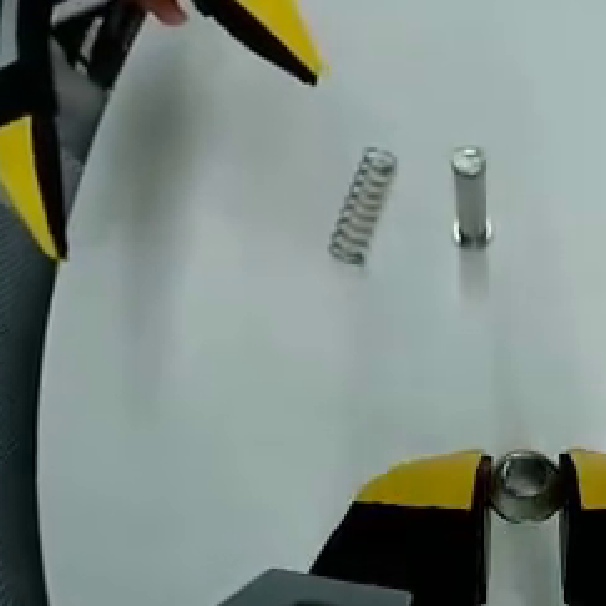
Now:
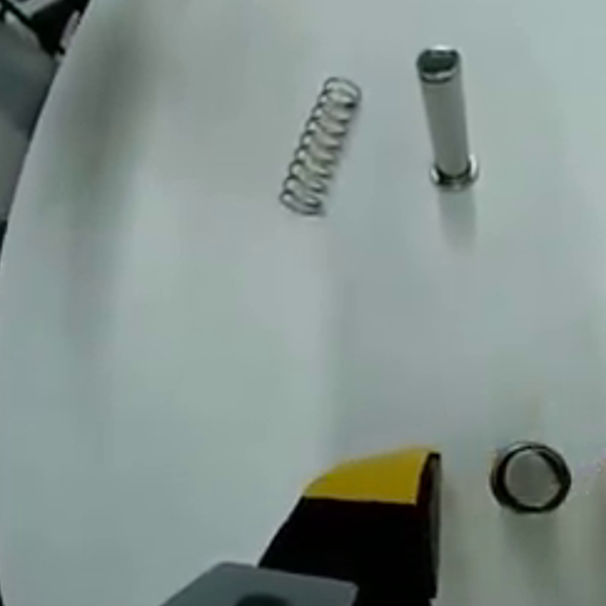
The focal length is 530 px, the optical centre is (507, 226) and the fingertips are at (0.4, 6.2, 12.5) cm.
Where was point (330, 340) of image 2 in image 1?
[367, 370]
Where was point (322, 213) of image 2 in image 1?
[363, 262]
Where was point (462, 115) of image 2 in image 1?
[484, 197]
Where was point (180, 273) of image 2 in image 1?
[236, 307]
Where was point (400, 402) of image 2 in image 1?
[423, 427]
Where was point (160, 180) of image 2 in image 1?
[213, 221]
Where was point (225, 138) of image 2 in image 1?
[275, 190]
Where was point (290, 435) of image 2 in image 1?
[326, 454]
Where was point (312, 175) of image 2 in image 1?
[356, 231]
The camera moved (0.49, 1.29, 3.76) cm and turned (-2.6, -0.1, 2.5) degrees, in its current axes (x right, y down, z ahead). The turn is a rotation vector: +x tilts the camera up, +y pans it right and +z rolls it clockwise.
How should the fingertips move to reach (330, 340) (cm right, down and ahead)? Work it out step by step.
Match in image 1: (367, 370)
Lens distortion: small
With the camera's turn undone = (367, 370) rotated by (2.6, 0.1, -2.5) degrees = (375, 350)
Shift in x = 375 - 330 = 45 px
Pixels from centre = 375 - 507 = -132 px
Depth = (focal length · move right - pixels from centre · move ahead) / shift = (530 · 0.49 - (-132) · 3.76) / 45 = (259.7 - (-496.32)) / 45 = 756.02 / 45 = 16.8 cm
Right of the camera ≈ -5.9 cm
Down from the camera ≈ 3.8 cm
From the fingertips = (right, down, depth) - fingertips = (-5.9, 3.8, 16.8) - (0.4, 6.2, 12.5) = (-6.3, -2.4, 4.3) cm
Between the fingers? no
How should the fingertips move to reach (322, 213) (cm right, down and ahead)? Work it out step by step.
Match in image 1: (363, 262)
Lens distortion: small
With the camera's turn undone = (363, 262) rotated by (2.6, 0.1, -2.5) degrees = (366, 244)
Shift in x = 366 - 322 = 44 px
Pixels from centre = 366 - 507 = -141 px
Depth = (focal length · move right - pixels from centre · move ahead) / shift = (530 · 0.49 - (-141) · 3.76) / 44 = (259.7 - (-530.16)) / 44 = 789.86 / 44 = 18.0 cm
Right of the camera ≈ -6.6 cm
Down from the camera ≈ -0.5 cm
From the fingertips = (right, down, depth) - fingertips = (-6.6, -0.5, 18.0) - (0.4, 6.2, 12.5) = (-7.0, -6.7, 5.5) cm
Between the fingers? no
